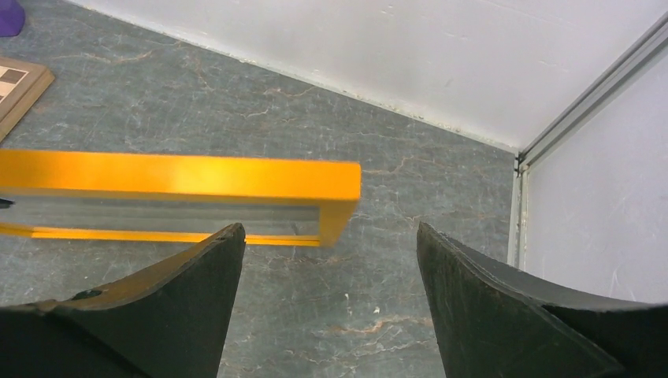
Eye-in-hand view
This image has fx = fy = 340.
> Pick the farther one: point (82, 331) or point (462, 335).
Point (462, 335).
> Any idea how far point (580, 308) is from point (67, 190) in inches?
Around 8.1 in.
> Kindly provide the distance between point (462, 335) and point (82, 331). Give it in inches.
Around 3.6 in.
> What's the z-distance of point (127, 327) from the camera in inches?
Around 2.6 in.
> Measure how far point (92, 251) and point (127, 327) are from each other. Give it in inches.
Around 20.5 in.
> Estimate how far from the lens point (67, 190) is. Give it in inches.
Around 6.6 in.
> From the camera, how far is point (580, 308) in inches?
Around 2.1 in.
